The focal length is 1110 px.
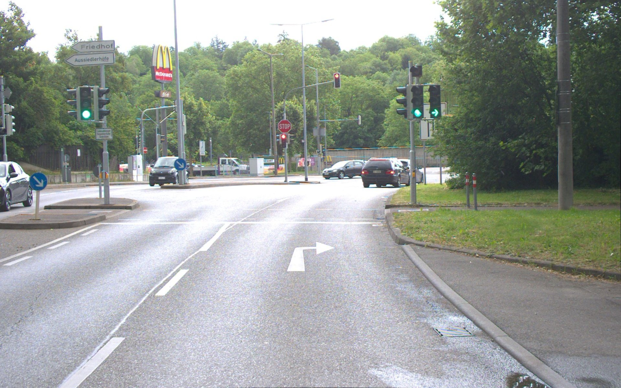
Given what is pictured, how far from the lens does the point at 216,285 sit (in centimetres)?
1405

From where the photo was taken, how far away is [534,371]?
8.45 meters

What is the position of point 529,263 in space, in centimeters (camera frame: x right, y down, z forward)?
(308, 101, 1543)

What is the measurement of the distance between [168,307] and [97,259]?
5.93 m

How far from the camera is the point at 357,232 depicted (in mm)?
22919

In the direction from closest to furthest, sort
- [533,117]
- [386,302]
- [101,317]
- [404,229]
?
[101,317] < [386,302] < [404,229] < [533,117]

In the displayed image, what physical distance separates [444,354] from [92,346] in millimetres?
3006

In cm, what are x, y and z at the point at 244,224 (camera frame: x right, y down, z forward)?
(-146, 78, 2525)

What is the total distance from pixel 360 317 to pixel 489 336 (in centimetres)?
171

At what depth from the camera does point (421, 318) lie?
11318 mm

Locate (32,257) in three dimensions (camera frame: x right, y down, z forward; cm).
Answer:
(-442, 107, 1778)

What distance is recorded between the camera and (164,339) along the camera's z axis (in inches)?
396

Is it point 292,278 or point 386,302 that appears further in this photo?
point 292,278

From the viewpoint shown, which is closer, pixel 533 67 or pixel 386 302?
pixel 386 302

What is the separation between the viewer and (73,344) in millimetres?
9665

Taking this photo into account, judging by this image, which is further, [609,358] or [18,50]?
[18,50]

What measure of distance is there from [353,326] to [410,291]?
300 cm

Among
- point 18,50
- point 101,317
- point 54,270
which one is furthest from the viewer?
point 18,50

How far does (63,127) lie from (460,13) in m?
37.8

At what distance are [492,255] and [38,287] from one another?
6.57 meters

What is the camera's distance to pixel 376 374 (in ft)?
28.0

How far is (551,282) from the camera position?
13.8 metres

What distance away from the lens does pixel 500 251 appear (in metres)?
16.5
